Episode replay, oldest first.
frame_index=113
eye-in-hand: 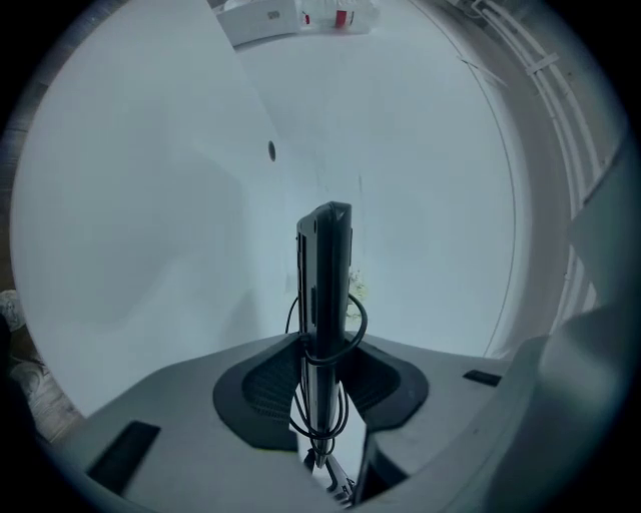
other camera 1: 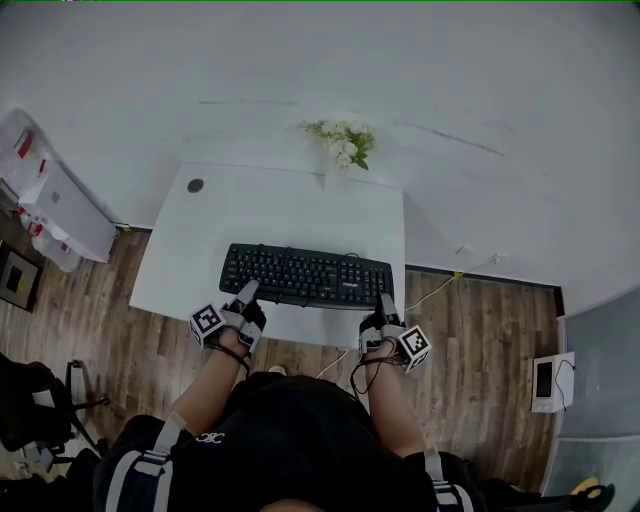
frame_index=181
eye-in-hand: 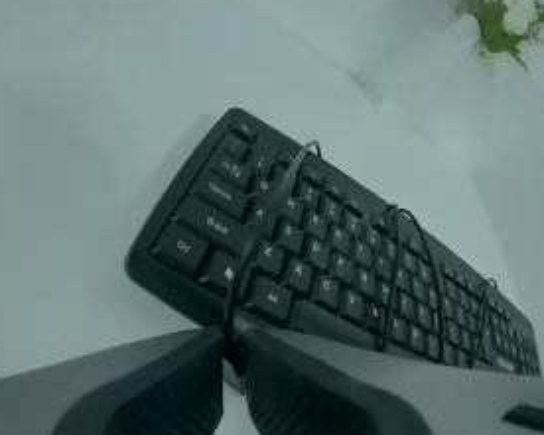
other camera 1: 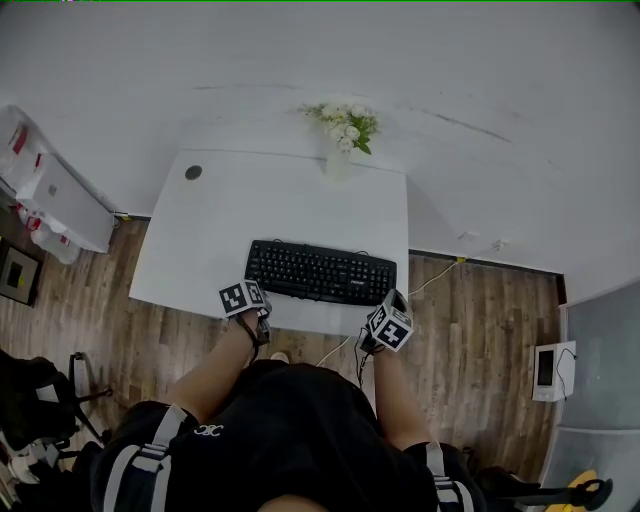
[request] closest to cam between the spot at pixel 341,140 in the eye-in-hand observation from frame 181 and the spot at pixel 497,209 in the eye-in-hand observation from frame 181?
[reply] The spot at pixel 341,140 in the eye-in-hand observation from frame 181 sits closer.
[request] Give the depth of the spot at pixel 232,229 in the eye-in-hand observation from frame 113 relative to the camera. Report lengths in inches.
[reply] The camera is 10 inches from the spot at pixel 232,229 in the eye-in-hand observation from frame 113.
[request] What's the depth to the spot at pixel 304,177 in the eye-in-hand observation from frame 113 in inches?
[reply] Around 22 inches.
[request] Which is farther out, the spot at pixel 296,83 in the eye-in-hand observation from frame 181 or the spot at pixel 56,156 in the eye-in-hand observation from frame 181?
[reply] The spot at pixel 296,83 in the eye-in-hand observation from frame 181 is the more distant one.
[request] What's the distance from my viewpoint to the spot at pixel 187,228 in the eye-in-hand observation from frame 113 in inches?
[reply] It's about 6 inches away.
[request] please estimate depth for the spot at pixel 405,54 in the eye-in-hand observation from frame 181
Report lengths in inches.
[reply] I'd estimate 18 inches.
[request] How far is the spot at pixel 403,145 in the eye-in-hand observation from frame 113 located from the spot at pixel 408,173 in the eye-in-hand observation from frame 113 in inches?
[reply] Around 5 inches, point to point.
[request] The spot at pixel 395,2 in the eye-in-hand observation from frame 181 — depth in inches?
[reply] Around 16 inches.
